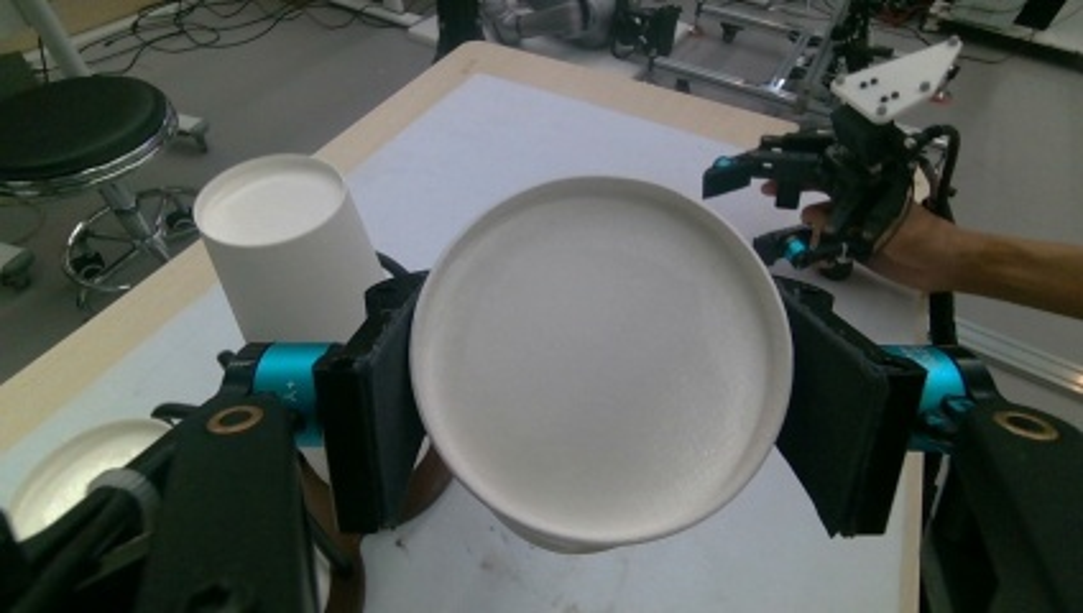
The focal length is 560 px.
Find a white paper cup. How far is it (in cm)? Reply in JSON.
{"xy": [287, 243], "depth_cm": 18.8}
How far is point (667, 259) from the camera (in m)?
0.091
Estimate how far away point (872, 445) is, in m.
0.075
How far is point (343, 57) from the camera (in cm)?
196.2
